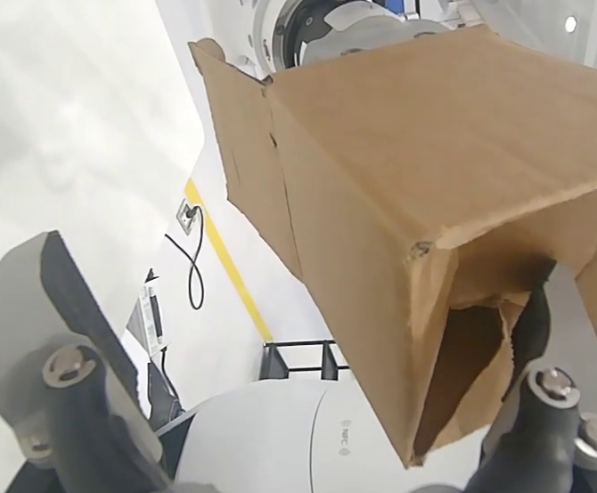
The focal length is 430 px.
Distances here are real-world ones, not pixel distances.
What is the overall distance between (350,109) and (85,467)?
0.088 meters

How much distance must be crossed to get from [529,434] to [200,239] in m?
1.960

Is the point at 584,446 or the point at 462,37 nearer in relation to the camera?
the point at 584,446

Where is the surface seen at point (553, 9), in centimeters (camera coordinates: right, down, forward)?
(357.8, -332.9, 562.7)

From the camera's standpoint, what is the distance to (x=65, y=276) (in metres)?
0.094

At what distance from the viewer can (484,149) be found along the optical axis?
0.083 metres

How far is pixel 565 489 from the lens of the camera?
0.207ft

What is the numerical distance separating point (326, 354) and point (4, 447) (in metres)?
2.306

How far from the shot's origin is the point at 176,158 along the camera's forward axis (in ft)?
2.056

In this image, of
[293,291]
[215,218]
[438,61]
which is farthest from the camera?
[293,291]

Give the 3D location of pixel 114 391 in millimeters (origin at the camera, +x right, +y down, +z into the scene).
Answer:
(-33, 26, 78)

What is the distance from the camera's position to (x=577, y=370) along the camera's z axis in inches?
3.28

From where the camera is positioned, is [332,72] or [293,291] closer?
[332,72]

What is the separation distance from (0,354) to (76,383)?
17 mm

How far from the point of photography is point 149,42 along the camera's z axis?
0.572 meters

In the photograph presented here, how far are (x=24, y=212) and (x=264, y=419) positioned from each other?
349 millimetres

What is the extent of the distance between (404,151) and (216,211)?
2.129m

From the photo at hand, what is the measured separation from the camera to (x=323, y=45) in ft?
0.669

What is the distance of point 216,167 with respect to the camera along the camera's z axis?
7.200 ft

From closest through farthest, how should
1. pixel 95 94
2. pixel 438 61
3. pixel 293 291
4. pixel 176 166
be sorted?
pixel 438 61 < pixel 95 94 < pixel 176 166 < pixel 293 291

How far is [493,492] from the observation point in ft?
0.202

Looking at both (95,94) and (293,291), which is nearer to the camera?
(95,94)

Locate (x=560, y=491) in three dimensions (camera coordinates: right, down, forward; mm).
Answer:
(41, 38, 62)
